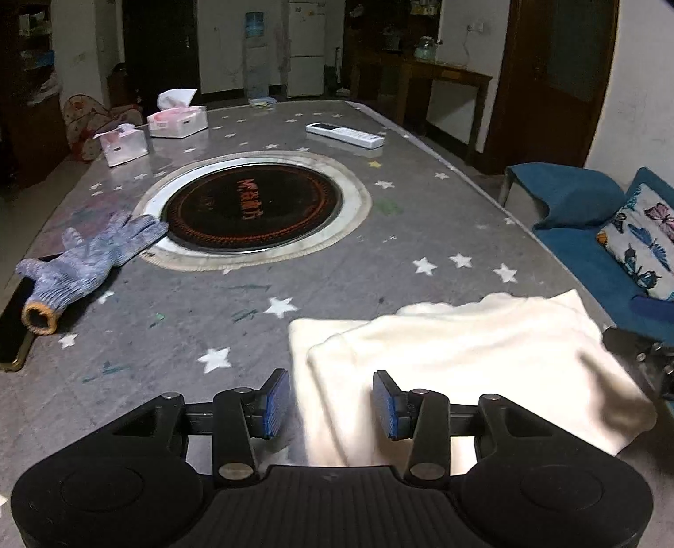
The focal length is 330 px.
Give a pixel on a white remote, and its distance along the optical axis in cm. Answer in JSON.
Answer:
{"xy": [346, 134], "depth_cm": 57.7}

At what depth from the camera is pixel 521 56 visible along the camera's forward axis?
163.5 centimetres

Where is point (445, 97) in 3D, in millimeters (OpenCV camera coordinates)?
(955, -1573, 2490)

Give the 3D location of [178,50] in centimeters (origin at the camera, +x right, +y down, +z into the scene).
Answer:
(-213.2, -311.5, 335.0)

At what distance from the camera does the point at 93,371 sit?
0.20m

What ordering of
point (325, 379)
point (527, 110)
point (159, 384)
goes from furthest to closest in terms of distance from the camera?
point (527, 110), point (159, 384), point (325, 379)

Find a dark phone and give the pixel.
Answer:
(7, 327)

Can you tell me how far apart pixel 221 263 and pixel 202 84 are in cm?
476.6

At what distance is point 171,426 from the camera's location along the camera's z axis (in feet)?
0.23

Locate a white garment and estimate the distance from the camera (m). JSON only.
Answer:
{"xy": [463, 362], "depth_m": 0.197}

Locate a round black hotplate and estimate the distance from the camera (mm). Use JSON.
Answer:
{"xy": [253, 207], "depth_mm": 393}

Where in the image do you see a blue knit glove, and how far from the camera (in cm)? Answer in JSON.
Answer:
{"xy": [91, 256], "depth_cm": 27.8}

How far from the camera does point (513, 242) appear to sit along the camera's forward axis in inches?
14.41

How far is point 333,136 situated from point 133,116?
314.8 cm

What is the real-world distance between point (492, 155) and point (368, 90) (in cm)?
225.6

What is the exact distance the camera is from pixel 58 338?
216mm

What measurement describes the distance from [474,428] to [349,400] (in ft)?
0.29

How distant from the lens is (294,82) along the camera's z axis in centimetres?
386.0

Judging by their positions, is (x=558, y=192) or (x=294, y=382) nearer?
(x=294, y=382)

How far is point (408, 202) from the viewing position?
41.4 cm

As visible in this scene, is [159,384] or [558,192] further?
[558,192]

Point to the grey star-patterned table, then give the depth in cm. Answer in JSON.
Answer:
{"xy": [330, 269], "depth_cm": 30.4}

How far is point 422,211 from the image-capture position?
40.0cm
